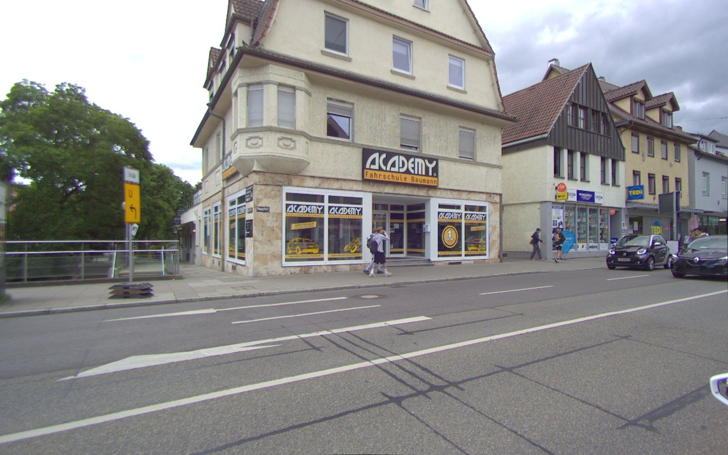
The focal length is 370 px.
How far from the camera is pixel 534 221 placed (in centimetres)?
2169

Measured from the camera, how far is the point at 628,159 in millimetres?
26435

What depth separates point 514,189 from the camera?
22827 mm

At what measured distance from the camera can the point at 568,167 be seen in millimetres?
23114

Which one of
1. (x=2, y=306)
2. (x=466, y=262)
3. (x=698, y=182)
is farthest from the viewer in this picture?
(x=698, y=182)

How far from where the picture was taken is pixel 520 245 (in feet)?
73.7

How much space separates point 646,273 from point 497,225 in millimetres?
7242

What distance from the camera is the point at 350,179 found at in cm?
1462

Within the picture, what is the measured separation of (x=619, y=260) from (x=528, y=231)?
5.58 meters

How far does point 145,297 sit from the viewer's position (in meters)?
8.41

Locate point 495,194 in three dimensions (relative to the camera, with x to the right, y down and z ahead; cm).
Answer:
(656, -176, 1899)

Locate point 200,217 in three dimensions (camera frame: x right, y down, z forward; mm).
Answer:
(-10399, -748, 23302)

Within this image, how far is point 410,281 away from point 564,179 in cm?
1528

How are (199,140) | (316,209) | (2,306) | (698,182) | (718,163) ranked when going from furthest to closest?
(718,163) > (698,182) > (199,140) > (316,209) > (2,306)

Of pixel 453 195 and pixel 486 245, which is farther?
pixel 486 245

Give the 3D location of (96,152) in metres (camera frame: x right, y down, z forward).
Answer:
(-20.42, -5.61, 28.15)

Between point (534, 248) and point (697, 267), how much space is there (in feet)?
28.3

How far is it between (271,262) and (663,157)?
31937mm

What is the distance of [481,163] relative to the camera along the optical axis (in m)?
18.5

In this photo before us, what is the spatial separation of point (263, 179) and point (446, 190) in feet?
27.8

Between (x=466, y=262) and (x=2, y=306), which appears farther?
(x=466, y=262)

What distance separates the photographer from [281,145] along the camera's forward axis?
12734 millimetres

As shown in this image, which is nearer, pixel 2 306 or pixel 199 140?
pixel 2 306
